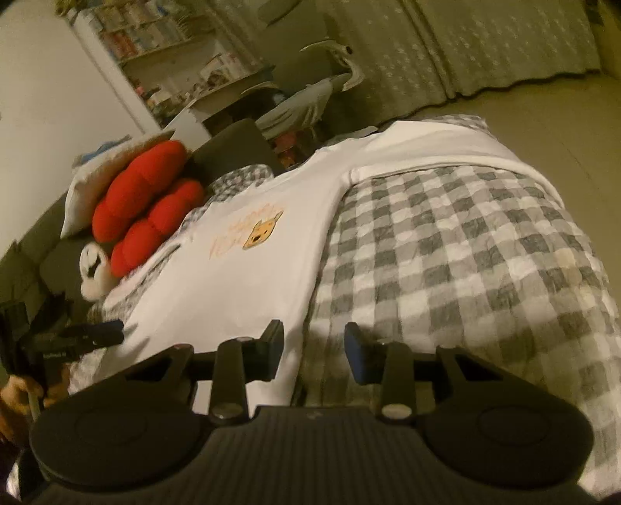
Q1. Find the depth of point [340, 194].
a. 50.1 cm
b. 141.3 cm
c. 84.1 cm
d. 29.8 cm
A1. d

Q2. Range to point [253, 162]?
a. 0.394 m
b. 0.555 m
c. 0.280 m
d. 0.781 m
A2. d

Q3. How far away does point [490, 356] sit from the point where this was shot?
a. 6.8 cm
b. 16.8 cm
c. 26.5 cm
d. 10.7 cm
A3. d

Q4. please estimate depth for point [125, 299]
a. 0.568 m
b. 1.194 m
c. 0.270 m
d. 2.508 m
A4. a

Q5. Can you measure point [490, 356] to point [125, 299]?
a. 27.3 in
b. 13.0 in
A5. a

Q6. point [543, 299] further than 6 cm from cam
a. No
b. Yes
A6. b

